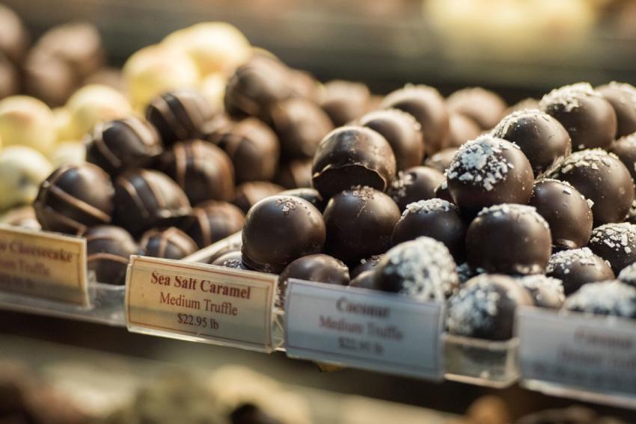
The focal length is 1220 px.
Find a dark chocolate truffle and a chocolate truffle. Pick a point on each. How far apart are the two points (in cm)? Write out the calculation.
Dark chocolate truffle: pixel (509, 240), depth ≈ 44.0 cm
Chocolate truffle: pixel (488, 174), depth ≈ 45.6 cm
Offset in the image plane ≈ 2.5 cm
Depth offset = 45.6 − 44.0 = 1.6 cm
Straight-line distance = √(offset in the image plane² + depth offset²) = √(2.5² + 1.6²) = 3.0 cm
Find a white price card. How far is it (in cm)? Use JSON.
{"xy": [363, 329], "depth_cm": 43.8}
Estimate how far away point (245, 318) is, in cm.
46.8
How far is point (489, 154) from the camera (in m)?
0.46
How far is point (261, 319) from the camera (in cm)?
46.4
